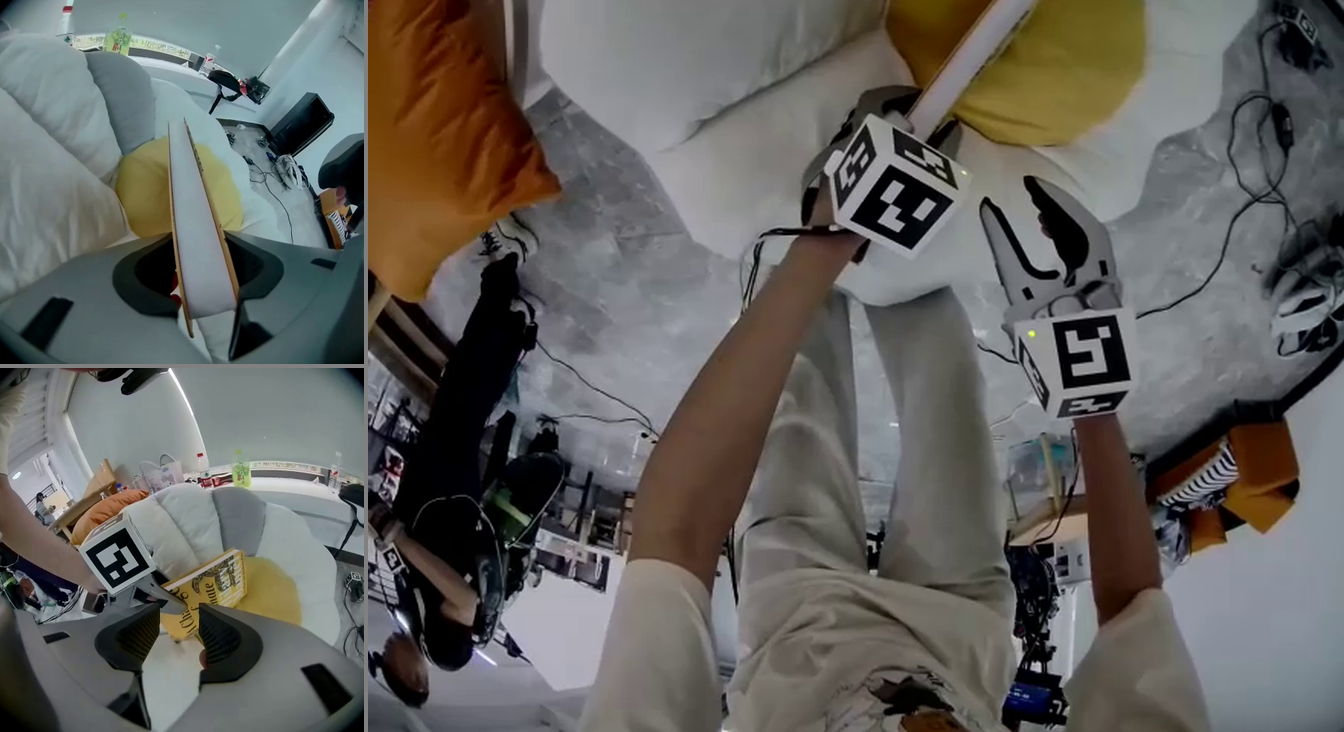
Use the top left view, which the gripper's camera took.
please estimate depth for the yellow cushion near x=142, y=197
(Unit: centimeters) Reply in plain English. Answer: Looking through the camera, the yellow cushion near x=142, y=197 is about 24.8 centimeters away.
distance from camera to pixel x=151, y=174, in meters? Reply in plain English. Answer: Pixel x=151, y=174 appears at a camera distance of 0.276 meters.
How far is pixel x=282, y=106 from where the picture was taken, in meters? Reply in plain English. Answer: Pixel x=282, y=106 sits 1.366 meters from the camera.
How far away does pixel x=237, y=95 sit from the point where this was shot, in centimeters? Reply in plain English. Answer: The camera sees pixel x=237, y=95 at a depth of 73.1 centimeters.
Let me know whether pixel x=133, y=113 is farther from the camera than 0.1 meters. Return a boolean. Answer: true
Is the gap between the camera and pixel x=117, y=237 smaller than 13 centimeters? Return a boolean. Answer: false
